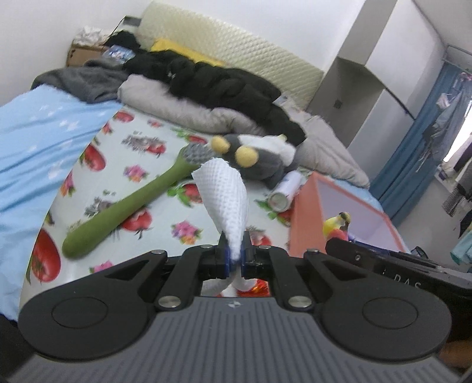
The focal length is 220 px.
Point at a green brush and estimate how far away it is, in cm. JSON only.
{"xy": [124, 212], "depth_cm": 34.3}
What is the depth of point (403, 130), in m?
1.991
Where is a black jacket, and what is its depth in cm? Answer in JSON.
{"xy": [224, 85], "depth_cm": 81.3}
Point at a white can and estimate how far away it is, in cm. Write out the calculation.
Location: (284, 191)
Edge pixels: (278, 184), (294, 197)
Size in the image = √((294 - 278)² + (197 - 184)²) = 21 px
Real size ≈ 5.7 cm
Depth = focal length × real size / size in the image = 220 × 5.7 / 21 = 59.7 cm
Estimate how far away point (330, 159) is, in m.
1.003
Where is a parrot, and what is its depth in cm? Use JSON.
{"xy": [336, 225], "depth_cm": 20.2}
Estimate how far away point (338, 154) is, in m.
1.168
